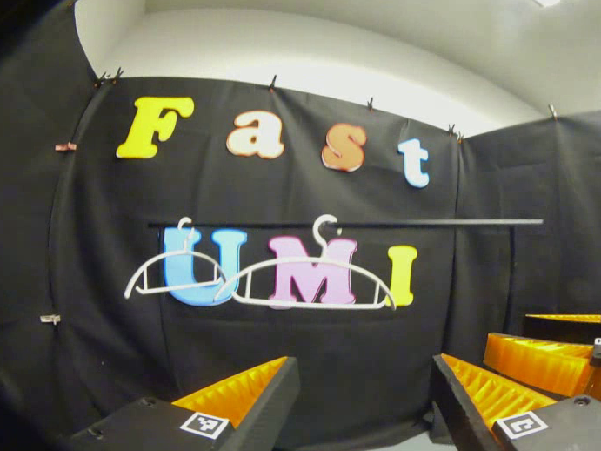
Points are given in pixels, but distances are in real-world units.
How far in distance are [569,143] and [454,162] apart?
0.683 meters

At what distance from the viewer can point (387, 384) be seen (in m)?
1.069

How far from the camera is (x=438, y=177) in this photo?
1306 millimetres

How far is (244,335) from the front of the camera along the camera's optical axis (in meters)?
0.976

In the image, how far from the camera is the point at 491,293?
40.81 inches

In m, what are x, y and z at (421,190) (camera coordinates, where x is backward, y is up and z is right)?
(-1.265, 0.203, 0.588)

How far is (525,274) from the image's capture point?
2.666 feet

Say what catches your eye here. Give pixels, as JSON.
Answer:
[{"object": "black rail", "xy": [418, 222]}]

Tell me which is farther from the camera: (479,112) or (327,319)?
(479,112)

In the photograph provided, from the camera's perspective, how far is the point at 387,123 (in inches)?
50.83

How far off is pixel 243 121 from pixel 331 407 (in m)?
1.471

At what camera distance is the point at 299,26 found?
180.8 centimetres

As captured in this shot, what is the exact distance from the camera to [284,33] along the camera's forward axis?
5.811 feet

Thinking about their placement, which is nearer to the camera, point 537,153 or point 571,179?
point 571,179

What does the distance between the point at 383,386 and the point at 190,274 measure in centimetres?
101.1

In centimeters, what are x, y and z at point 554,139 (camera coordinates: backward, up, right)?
(-86.4, 50.6, 119.0)

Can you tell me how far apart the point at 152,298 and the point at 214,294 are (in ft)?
0.834

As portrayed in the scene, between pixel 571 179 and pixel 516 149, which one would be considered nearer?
pixel 571 179
